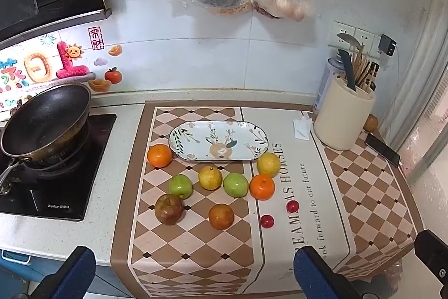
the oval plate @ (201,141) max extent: 0.280 m
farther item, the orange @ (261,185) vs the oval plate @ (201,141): the oval plate
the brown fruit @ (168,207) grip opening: 0.064 m
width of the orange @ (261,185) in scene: 0.063 m
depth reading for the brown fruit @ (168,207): 0.505 m
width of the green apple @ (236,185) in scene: 0.059 m
